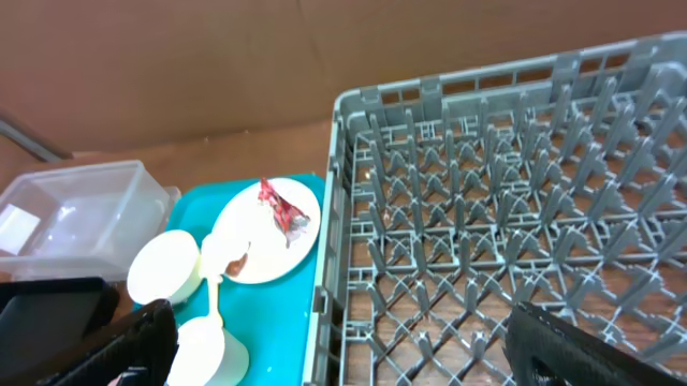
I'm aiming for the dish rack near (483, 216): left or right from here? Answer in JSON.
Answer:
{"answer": "right"}
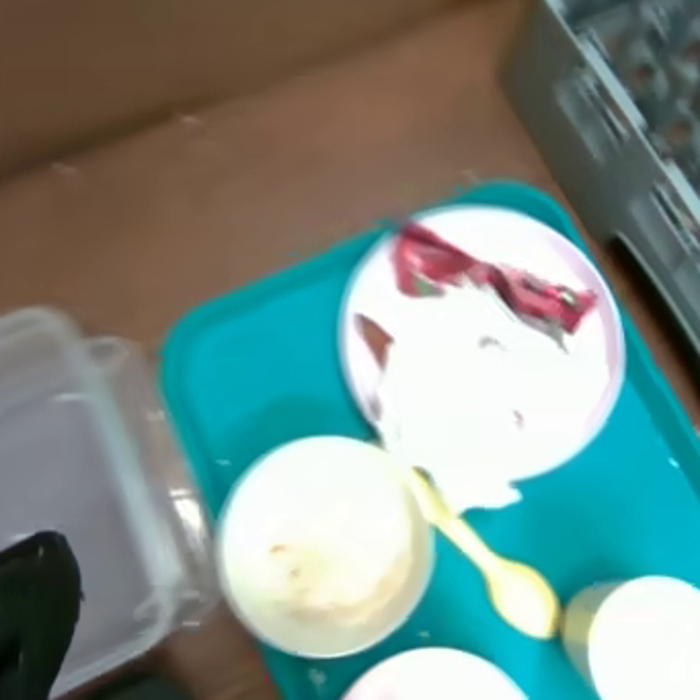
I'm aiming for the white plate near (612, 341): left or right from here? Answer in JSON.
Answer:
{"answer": "right"}
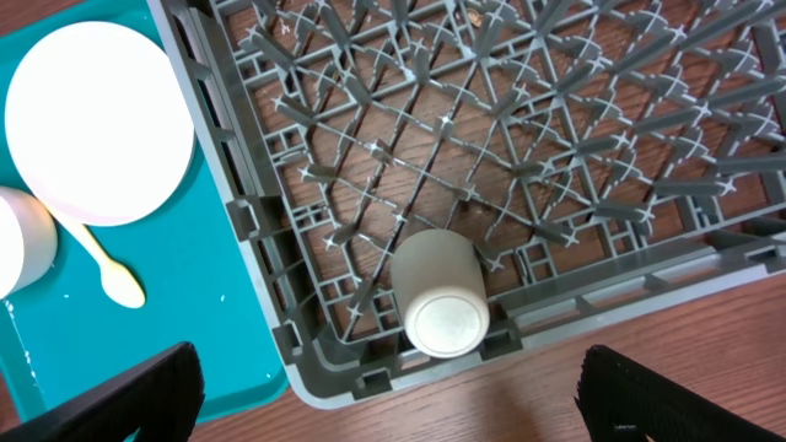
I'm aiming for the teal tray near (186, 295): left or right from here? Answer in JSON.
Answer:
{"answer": "left"}
